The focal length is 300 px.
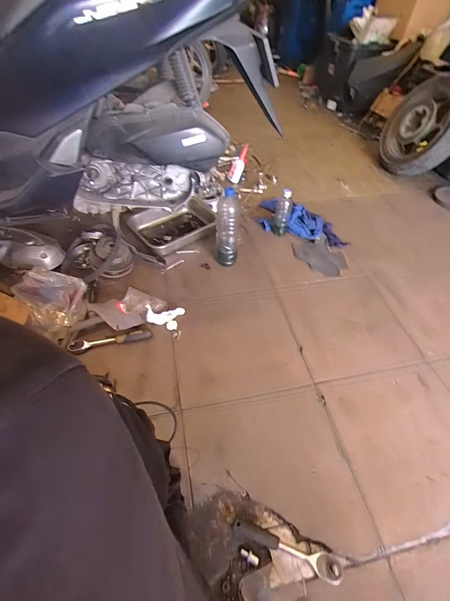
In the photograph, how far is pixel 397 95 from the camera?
2.014 meters

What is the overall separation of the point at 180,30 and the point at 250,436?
1.037m

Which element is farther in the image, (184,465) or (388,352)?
(388,352)

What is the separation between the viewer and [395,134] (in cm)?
181.9

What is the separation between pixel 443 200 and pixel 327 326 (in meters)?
1.127

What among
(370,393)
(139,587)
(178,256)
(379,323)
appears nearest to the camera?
(139,587)

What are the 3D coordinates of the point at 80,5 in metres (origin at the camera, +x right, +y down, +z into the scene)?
(-0.278, -0.566, 0.575)

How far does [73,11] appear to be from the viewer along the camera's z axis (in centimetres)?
58.4

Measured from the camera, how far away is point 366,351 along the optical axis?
0.983m

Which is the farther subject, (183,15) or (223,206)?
(223,206)

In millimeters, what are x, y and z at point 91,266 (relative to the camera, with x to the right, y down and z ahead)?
(-497, -125, 1108)

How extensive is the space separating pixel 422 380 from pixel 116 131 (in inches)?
46.21

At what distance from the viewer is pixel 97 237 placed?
1.125 metres

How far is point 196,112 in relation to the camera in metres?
0.864

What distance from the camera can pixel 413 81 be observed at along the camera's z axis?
6.782 feet

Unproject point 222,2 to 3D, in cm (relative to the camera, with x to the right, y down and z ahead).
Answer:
(-0.6, -71.0, 71.2)

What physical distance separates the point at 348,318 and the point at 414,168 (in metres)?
1.105

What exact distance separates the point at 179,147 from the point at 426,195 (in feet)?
4.684

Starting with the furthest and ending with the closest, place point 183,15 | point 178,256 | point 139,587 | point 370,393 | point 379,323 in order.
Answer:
point 178,256
point 379,323
point 370,393
point 183,15
point 139,587

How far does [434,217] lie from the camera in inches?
57.52

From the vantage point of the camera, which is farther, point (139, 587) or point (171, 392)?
point (171, 392)

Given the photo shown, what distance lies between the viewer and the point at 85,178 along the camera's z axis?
1.002 meters

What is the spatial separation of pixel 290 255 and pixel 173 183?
0.554 metres
